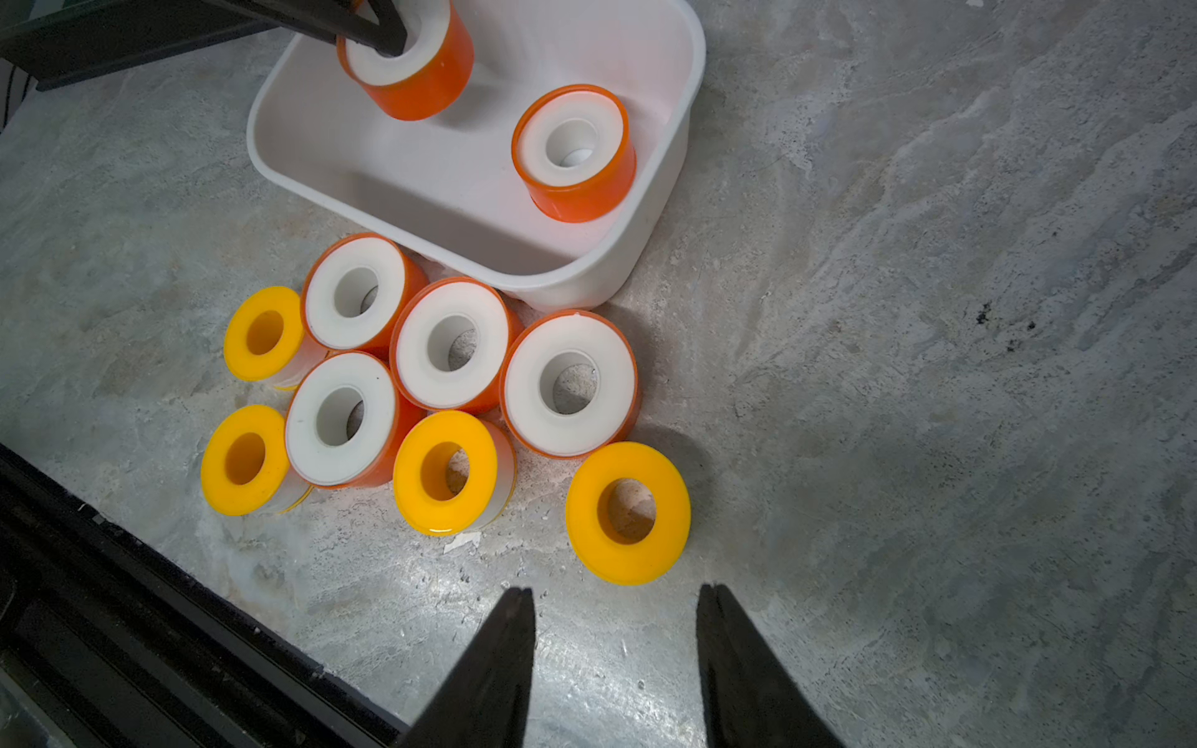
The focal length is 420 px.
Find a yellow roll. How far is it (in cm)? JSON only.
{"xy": [625, 562], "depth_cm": 18.3}
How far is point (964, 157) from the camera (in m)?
0.222
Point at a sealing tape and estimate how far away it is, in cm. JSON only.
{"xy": [247, 476], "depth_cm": 24.4}
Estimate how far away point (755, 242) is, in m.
0.232
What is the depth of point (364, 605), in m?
0.226
